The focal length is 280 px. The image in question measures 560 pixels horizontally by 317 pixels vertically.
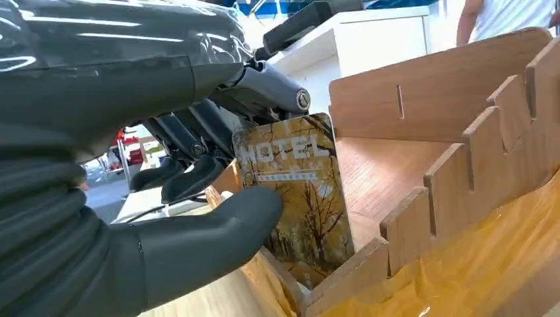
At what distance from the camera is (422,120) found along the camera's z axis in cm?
23.6

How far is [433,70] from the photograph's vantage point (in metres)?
0.215

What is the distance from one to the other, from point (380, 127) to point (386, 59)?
0.267 metres

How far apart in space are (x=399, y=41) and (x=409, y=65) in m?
0.308

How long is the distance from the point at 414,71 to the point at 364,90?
0.059 meters

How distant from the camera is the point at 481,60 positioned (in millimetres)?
184

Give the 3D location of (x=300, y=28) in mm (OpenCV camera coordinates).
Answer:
(30, -246, 527)

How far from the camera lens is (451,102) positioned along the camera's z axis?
0.209 meters

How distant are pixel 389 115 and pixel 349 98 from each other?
5.6cm

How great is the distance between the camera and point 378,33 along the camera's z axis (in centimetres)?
47.1

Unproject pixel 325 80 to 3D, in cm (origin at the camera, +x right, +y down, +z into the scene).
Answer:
(11.0, -21.6, 77.2)

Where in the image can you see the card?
[297,191]

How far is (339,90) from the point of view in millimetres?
315

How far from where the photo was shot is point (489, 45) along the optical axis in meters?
0.178

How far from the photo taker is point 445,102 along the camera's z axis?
0.213m
